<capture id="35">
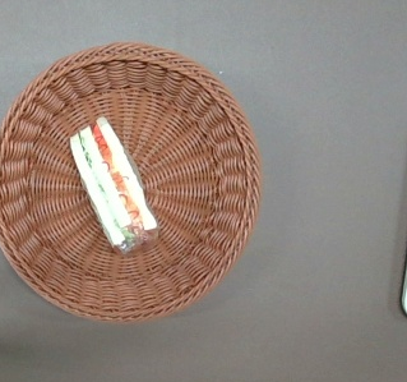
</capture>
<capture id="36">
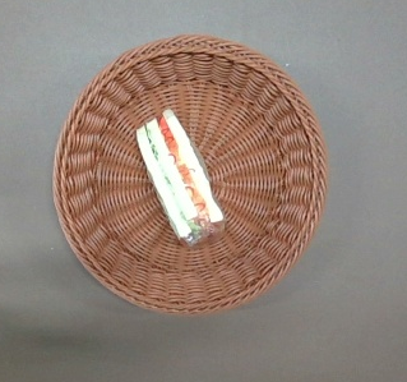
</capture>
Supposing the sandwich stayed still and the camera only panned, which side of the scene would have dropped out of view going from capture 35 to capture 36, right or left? right
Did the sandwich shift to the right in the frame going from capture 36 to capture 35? no
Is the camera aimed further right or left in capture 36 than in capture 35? left
